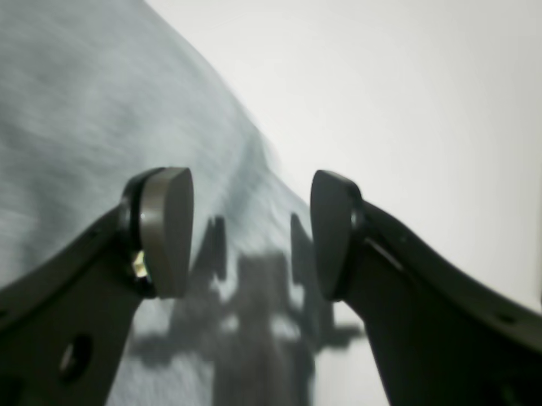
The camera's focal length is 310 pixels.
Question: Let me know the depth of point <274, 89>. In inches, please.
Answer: The distance between the camera and point <274, 89> comes out to 10.8 inches.

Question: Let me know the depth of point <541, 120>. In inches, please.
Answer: The distance between the camera and point <541, 120> comes out to 15.6 inches.

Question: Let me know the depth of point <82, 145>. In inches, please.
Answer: The distance between the camera and point <82, 145> comes out to 8.1 inches.

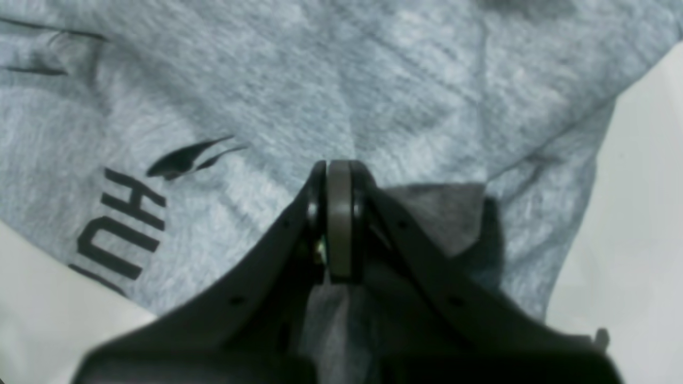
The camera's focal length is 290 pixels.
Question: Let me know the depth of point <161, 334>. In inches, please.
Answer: The distance between the camera and point <161, 334> comes out to 1.9 inches.

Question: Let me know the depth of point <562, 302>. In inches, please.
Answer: The distance between the camera and point <562, 302> comes out to 4.6 inches.

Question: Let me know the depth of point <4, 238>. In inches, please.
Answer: The distance between the camera and point <4, 238> comes out to 6.0 inches.

